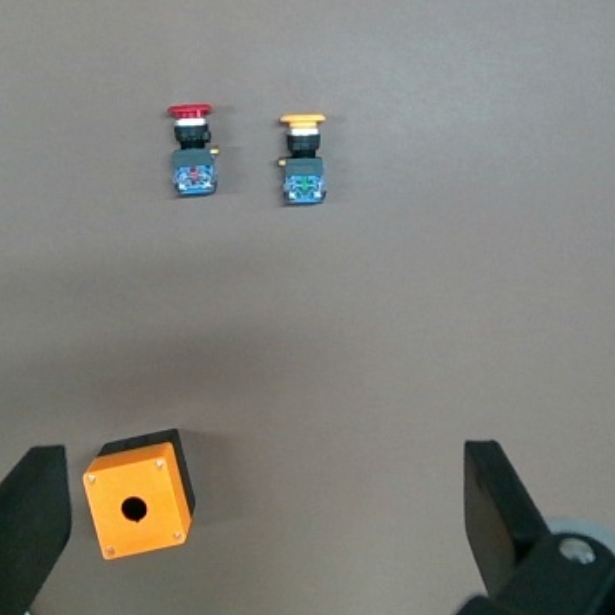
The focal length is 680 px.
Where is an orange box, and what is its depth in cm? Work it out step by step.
Position in the image: (138, 481)
Opposite edges: (127, 439), (152, 549)
Size in pixels = √((152 − 127)² + (549 − 439)²) = 113 px
Actual size ≈ 9.7 cm
Depth = focal length × actual size / size in pixels = 680 × 9.7 / 113 = 58.4 cm
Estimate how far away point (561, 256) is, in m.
0.615
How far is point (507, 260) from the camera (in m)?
0.615
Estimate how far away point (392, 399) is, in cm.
62.4
